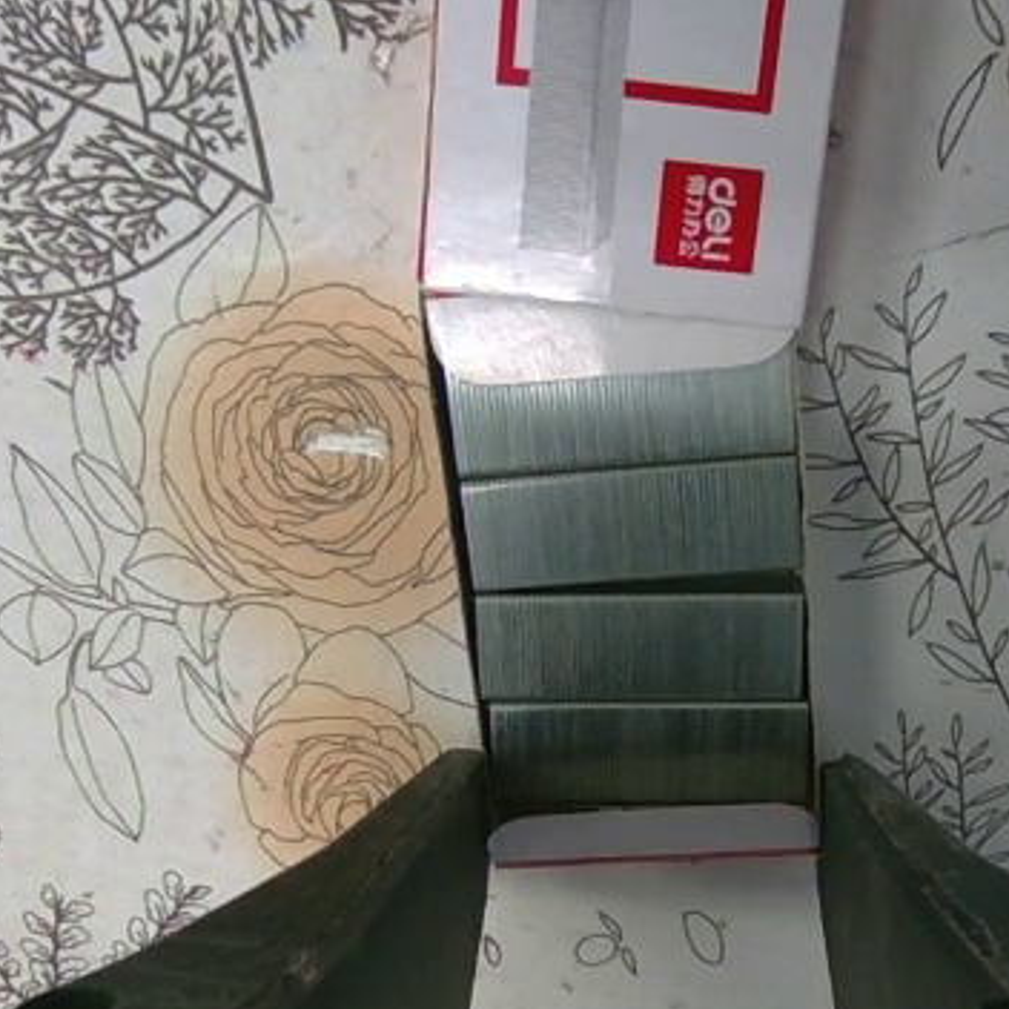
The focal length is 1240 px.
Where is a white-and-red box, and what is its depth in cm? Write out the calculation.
Position in the image: (632, 41)
Edge pixels: (435, 104), (827, 128)
Apparent span = sqrt((827 - 435)**2 + (128 - 104)**2) = 393 px
Real span ~ 3.8 cm
Distance from the camera = focal length * real span / apparent span = 1240 * 3.8 / 393 = 12.0 cm
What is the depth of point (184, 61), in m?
0.130
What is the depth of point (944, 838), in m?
0.111
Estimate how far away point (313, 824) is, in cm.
15.5
